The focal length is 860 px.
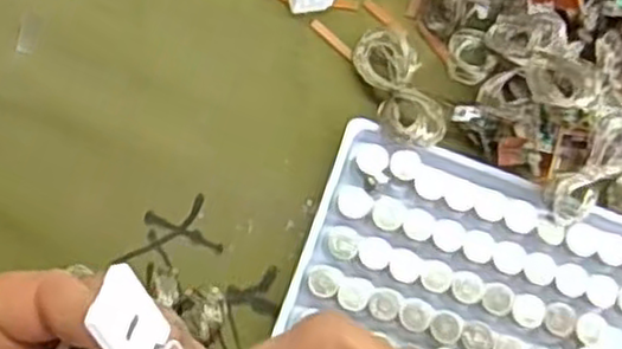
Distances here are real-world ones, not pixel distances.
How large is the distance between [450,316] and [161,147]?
4.79 inches

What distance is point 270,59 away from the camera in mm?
332

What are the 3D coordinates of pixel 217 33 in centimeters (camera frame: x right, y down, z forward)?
(-3.7, -5.5, 33.2)

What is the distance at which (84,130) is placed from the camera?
31.6 cm

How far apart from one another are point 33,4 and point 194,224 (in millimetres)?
107

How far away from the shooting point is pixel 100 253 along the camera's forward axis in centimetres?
30.8

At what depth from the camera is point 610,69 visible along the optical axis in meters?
0.333

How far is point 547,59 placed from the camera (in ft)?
1.004

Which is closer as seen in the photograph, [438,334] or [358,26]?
[438,334]

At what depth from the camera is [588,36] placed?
336mm

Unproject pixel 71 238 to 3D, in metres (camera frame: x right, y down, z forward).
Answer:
(-0.087, 0.023, 0.307)

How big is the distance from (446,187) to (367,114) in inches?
1.57

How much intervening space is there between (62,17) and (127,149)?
0.195 ft

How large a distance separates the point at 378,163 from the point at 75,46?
12.4 cm

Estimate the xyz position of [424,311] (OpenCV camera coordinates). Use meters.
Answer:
(0.040, 0.048, 0.308)

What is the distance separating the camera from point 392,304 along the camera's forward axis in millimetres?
308

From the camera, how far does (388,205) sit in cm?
31.8

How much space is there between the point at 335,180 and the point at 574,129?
0.305 ft

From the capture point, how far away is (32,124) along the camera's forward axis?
1.027 ft
